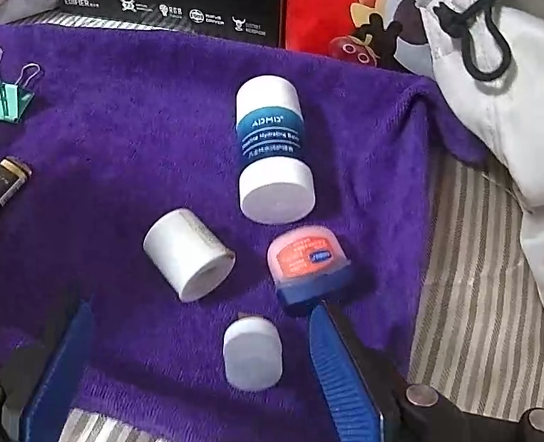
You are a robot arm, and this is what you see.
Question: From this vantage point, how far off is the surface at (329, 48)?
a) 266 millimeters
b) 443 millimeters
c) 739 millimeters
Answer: a) 266 millimeters

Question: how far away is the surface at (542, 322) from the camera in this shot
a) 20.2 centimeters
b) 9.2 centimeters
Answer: a) 20.2 centimeters

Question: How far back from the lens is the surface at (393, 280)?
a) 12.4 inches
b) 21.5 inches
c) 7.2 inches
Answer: c) 7.2 inches

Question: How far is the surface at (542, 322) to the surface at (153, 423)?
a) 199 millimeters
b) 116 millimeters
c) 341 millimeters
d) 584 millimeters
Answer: a) 199 millimeters

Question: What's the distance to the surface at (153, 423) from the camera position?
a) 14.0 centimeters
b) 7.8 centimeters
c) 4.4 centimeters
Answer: a) 14.0 centimeters

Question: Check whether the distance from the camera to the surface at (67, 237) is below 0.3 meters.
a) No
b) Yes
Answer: b) Yes

